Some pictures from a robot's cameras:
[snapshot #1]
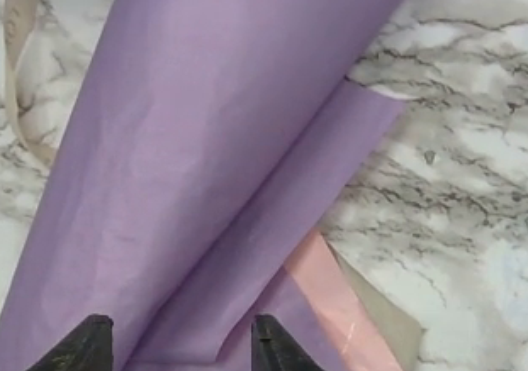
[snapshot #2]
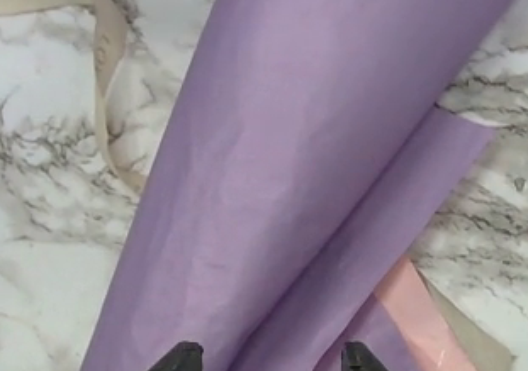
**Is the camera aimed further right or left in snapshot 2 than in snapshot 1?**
Left

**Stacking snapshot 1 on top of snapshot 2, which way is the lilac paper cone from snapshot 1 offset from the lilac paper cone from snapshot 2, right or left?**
Left

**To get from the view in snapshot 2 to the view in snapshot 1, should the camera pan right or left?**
Right

